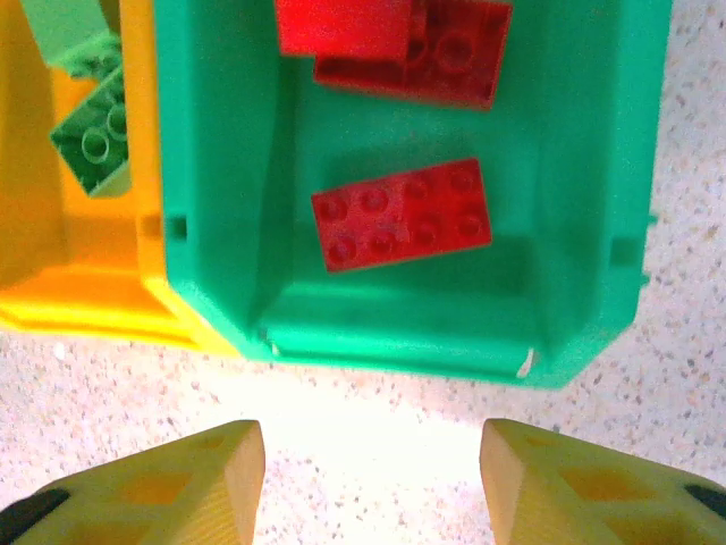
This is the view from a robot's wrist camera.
Best lateral move for the gripper to line up with the green lego near (x=89, y=139): left.
Toward the yellow bin near (x=82, y=258), the green lego near (x=89, y=139) must move in the image in this vertical direction: down.
The sideways direction that takes the gripper toward the yellow bin near (x=82, y=258) is left.
